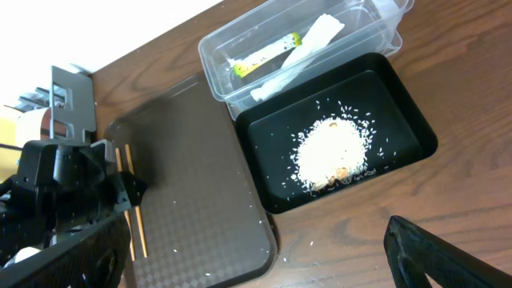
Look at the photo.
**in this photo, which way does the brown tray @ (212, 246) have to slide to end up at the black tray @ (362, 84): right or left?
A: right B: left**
A

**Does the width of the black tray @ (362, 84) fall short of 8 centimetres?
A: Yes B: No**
B

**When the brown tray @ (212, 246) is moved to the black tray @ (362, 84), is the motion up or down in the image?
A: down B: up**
B

